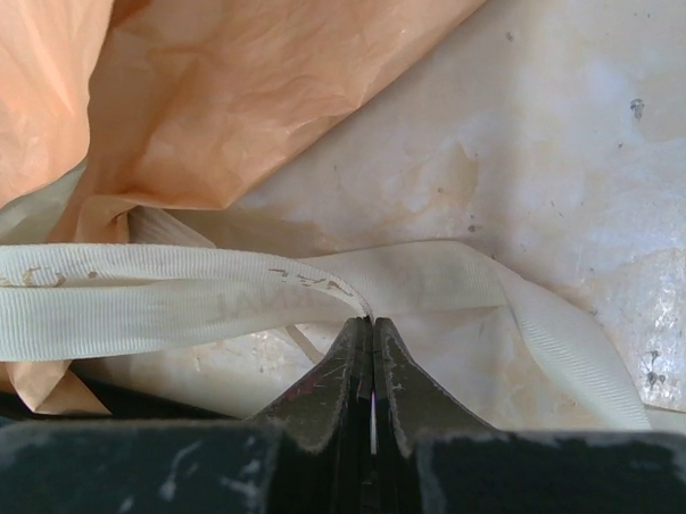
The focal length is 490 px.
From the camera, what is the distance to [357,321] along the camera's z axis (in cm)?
13.8

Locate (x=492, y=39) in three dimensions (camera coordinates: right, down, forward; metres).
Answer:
(0.047, -0.069, 0.152)

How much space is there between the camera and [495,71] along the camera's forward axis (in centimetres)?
15.3

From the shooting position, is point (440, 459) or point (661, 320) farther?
point (661, 320)

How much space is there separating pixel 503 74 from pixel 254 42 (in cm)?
8.1

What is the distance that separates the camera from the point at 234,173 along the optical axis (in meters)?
0.172

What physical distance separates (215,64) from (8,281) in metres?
0.090

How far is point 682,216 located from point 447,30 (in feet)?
0.290

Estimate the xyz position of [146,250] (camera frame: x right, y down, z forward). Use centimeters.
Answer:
(-5.5, -0.2, 14.4)

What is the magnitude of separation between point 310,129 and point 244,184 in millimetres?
31

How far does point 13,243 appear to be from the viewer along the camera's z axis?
15.2cm

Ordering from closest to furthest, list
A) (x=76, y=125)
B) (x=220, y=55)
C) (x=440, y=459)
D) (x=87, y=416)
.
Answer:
1. (x=440, y=459)
2. (x=76, y=125)
3. (x=220, y=55)
4. (x=87, y=416)

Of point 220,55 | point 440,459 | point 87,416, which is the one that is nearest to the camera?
point 440,459

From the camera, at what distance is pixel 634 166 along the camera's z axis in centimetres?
14.1

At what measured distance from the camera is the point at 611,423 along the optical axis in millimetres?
151

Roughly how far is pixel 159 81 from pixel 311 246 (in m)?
0.075

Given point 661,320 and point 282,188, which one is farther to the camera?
point 282,188

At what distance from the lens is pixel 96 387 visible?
0.227 meters

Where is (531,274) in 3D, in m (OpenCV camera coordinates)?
(0.062, 0.006, 0.156)

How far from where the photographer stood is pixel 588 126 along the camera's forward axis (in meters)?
0.144

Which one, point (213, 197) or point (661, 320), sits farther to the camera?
point (213, 197)

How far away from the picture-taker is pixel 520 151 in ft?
0.501

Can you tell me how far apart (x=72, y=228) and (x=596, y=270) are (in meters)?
0.175
